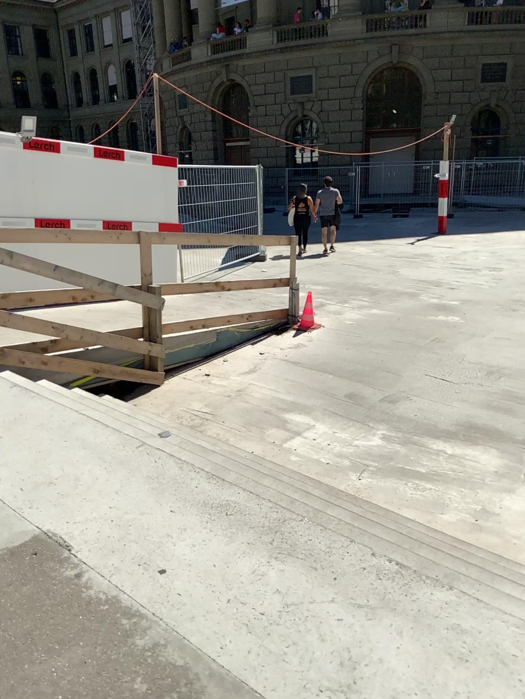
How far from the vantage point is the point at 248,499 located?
7.87ft

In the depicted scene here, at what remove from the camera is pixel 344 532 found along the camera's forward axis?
257 cm

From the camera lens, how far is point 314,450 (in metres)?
4.73

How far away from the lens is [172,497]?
2434 mm

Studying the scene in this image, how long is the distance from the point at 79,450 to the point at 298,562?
136 cm

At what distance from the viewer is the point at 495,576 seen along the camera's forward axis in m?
2.17

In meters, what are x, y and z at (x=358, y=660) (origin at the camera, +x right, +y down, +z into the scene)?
(0.27, 0.88, 1.63)

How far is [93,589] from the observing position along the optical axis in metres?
1.95

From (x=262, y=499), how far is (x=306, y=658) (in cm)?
82

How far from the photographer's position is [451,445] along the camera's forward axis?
4.55 metres

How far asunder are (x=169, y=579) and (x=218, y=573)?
167 mm

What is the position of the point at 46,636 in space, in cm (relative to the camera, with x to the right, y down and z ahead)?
(-66, 88, 177)

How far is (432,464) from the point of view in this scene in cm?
430

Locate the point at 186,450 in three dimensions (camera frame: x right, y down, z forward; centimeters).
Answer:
(-39, 52, 293)

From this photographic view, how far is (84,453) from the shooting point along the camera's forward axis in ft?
9.33

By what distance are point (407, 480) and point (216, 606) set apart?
255cm

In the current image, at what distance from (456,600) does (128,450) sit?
166 cm
